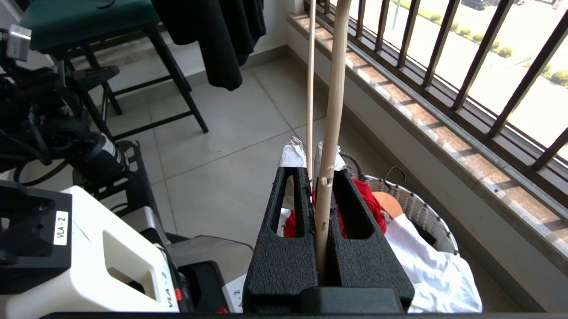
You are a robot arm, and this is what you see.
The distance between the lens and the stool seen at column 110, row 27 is 36 inches.
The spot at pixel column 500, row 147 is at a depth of 29 inches.
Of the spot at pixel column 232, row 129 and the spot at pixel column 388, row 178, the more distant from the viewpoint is the spot at pixel column 232, row 129.
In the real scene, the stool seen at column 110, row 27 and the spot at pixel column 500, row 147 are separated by 48 inches, point to point.
